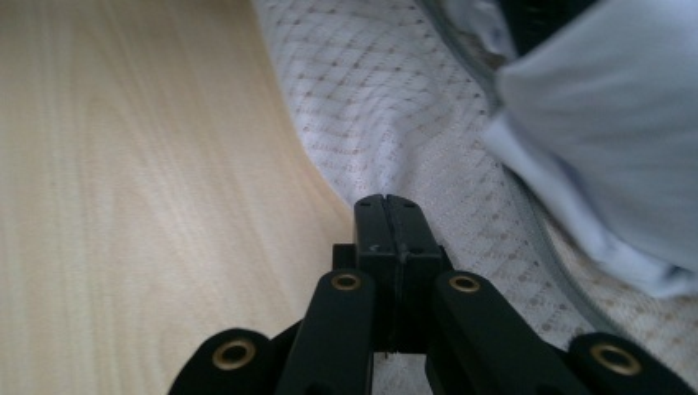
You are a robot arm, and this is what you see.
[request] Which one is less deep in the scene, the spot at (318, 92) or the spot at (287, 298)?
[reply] spot at (287, 298)
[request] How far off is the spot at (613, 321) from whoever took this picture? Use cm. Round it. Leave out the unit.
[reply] 9
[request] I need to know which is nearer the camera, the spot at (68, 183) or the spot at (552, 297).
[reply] spot at (552, 297)
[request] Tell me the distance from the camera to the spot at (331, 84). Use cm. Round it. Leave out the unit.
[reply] 14
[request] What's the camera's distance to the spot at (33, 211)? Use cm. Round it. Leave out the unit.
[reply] 12
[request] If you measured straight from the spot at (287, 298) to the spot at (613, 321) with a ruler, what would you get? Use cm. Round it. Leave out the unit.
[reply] 9
